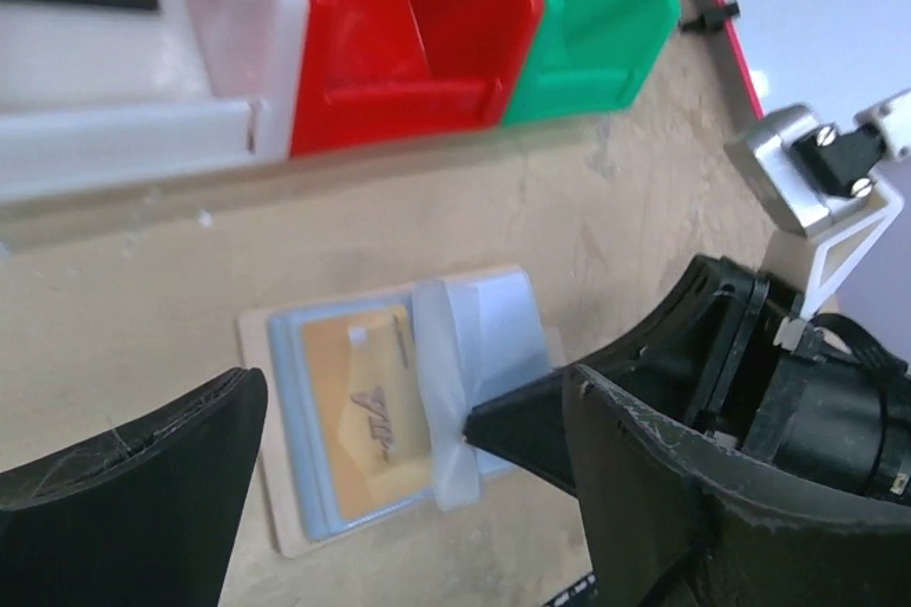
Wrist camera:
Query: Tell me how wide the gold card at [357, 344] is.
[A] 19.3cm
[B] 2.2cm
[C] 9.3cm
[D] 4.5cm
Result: D
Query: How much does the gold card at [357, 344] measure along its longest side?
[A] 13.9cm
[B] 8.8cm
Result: B
